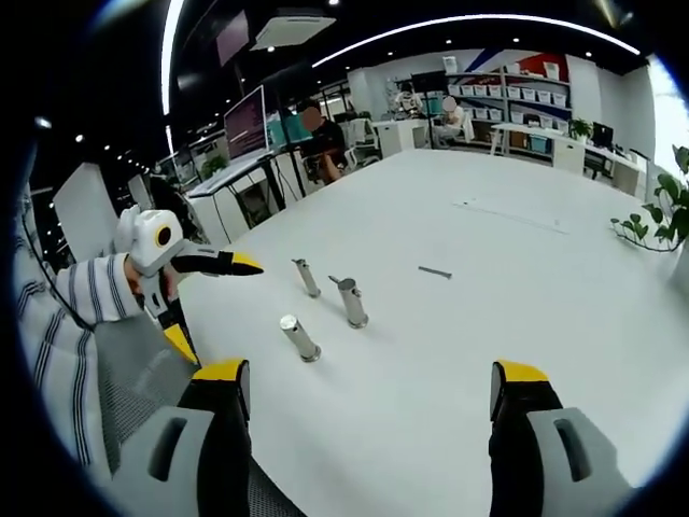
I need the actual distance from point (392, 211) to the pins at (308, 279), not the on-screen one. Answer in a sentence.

It's about 0.28 metres.

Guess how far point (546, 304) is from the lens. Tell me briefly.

Estimated at 0.22 metres.

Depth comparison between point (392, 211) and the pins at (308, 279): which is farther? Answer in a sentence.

Point (392, 211) is the more distant one.

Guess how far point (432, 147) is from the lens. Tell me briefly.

Roughly 3.45 metres.

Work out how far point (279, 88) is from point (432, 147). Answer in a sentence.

It's about 2.86 metres.

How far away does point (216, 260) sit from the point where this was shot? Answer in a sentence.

It's 0.26 metres away.

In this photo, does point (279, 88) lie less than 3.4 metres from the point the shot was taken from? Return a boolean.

True

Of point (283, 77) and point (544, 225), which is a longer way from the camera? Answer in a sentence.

Point (283, 77) sits farther back.

